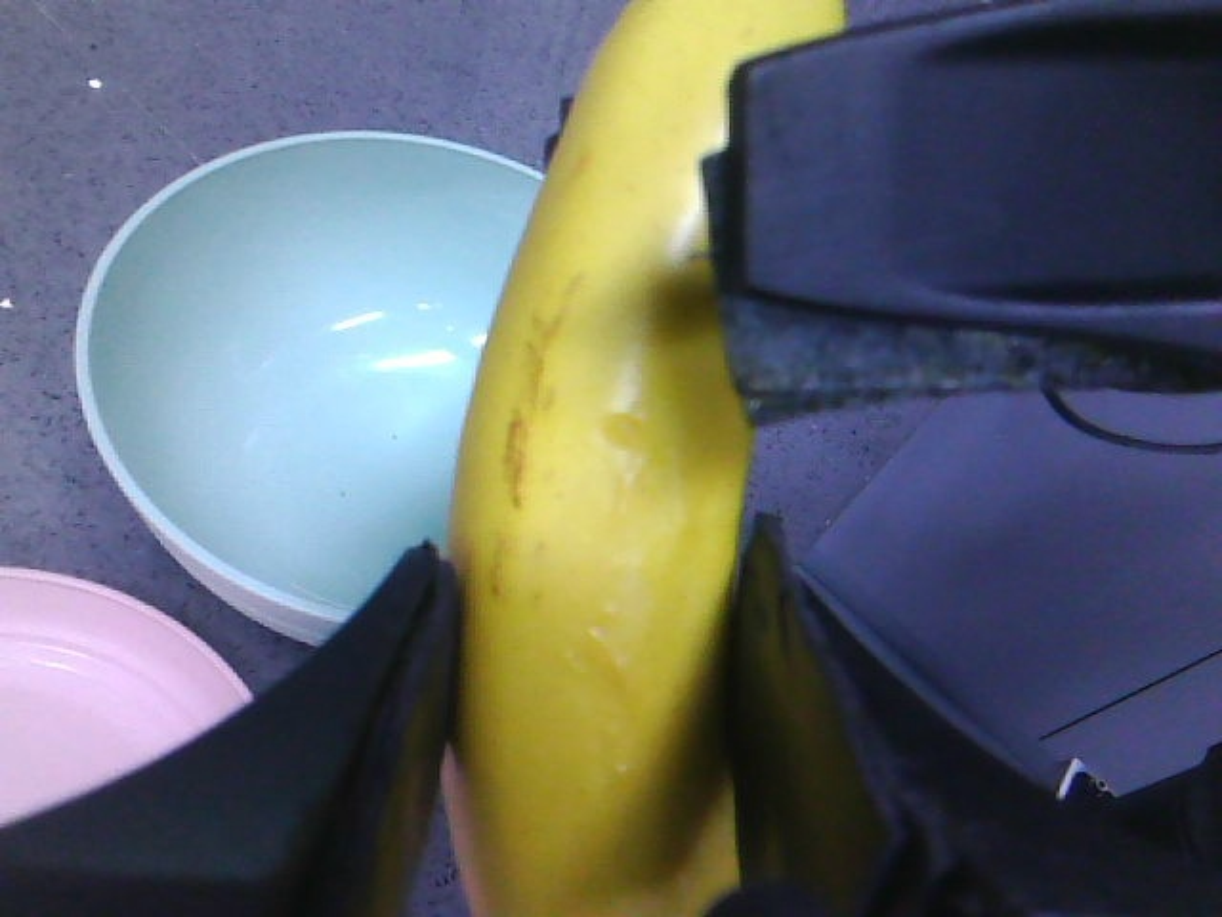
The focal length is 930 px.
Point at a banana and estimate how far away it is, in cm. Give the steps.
Location: (604, 457)
Opposite edges: (463, 433), (747, 469)
Span in the image = sqrt((747 - 463)**2 + (469 - 433)**2) = 286 px
Physical span ~ 3.6 cm
Depth = focal length * physical span / span in the image = 930 * 3.6 / 286 = 11.7 cm
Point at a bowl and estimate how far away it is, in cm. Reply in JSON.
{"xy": [287, 316], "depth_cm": 37.4}
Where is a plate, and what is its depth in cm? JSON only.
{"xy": [107, 686], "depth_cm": 29.6}
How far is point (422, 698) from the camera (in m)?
0.096
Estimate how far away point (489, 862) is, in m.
0.114
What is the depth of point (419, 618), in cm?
10.4
